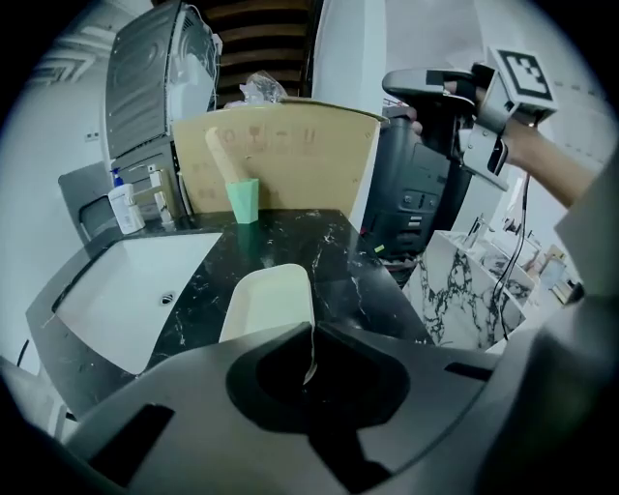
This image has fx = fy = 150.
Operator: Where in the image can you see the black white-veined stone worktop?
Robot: [334, 247]
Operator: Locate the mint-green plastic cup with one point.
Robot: [244, 202]
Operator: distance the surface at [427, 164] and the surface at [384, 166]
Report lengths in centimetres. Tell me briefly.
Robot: roughly 24.9 cm
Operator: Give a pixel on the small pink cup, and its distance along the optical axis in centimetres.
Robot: I don't see a small pink cup.
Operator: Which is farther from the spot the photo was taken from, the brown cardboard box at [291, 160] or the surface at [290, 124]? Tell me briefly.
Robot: The brown cardboard box at [291, 160] is further away.
